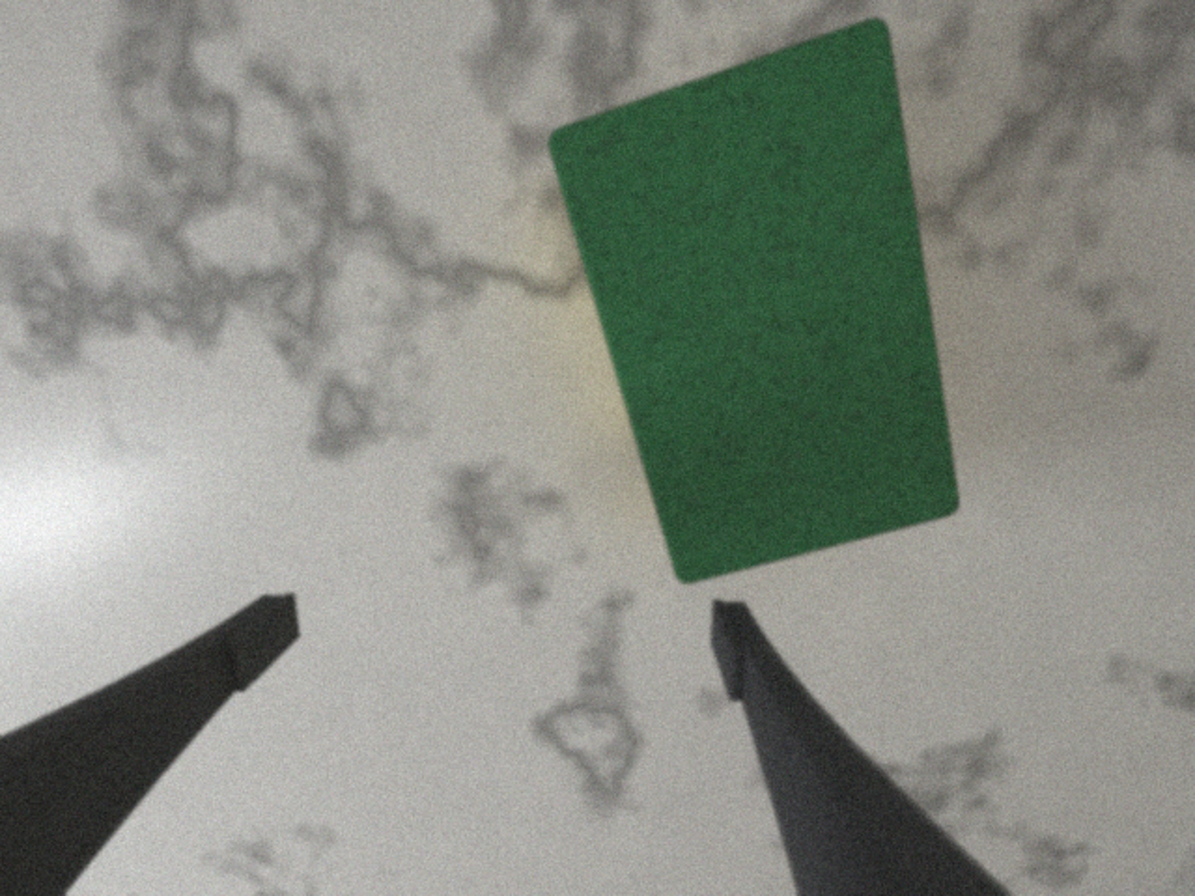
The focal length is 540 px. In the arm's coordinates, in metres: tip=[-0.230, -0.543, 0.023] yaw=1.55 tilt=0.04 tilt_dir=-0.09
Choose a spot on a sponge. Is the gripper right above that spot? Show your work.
Sponge: pixel (766, 303)
Spot straight below the gripper: (532, 533)
Error right in the image ≈ 0.049 m
Error up in the image ≈ 0.060 m
Image right, in the arm's axes = (cos(yaw), sin(yaw)) = (cos(1.55), sin(1.55)) = (0.021, 1.000)
Image up, in the arm's axes = (-sin(yaw), cos(yaw)) = (-1.000, 0.021)
Move = error right × image right + error up × image up = 0.049 × (0.021, 1.000) + 0.060 × (-1.000, 0.021) = (-0.059, 0.050) m
New position = tip + move = (-0.230, -0.543) + (-0.059, 0.050) = (-0.289, -0.493) m
Distance to move = √((-0.059)² + 0.050²) = 0.077 m
Lined up (within 0.02 m)? 0.077 ≥ 0.02, so no
